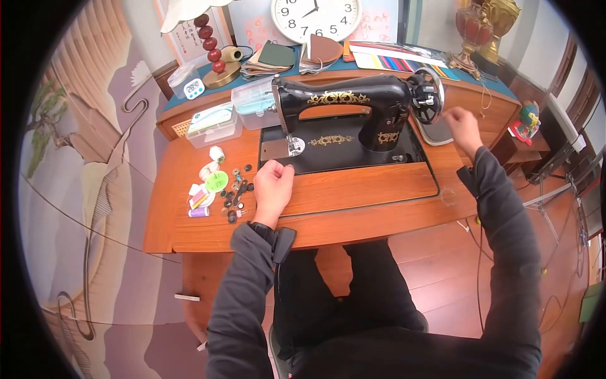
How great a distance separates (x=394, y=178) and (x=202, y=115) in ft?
1.836

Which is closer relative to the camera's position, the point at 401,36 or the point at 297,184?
the point at 297,184

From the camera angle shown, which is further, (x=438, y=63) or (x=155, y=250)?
(x=438, y=63)

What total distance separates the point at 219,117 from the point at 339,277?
94.8 cm

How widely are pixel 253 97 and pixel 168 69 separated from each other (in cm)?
72.9

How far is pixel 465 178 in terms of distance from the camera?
32.0 centimetres

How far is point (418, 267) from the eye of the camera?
0.980 meters

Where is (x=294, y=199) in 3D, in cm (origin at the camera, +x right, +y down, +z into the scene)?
(-5.2, 1.1, 41.8)

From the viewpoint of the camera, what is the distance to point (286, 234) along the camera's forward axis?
0.347m

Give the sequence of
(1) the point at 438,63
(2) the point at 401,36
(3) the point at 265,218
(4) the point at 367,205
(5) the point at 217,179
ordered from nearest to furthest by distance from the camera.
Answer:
(3) the point at 265,218 < (4) the point at 367,205 < (5) the point at 217,179 < (1) the point at 438,63 < (2) the point at 401,36

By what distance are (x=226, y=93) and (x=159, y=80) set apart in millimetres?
632

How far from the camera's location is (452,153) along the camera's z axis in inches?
17.62

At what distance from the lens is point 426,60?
1.659 feet

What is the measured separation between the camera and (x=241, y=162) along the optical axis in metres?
0.468

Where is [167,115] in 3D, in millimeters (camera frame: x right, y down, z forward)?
(-530, -276, 490)

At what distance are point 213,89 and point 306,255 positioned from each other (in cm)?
60.9

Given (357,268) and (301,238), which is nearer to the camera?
(301,238)

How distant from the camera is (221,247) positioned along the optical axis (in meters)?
0.377

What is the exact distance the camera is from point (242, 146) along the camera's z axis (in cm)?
49.4

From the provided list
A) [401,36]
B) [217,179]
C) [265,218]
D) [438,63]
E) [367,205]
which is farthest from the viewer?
[401,36]

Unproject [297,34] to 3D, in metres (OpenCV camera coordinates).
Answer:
(-0.076, -0.588, 0.538)

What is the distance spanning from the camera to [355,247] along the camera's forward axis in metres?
0.627

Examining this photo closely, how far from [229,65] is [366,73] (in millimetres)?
464
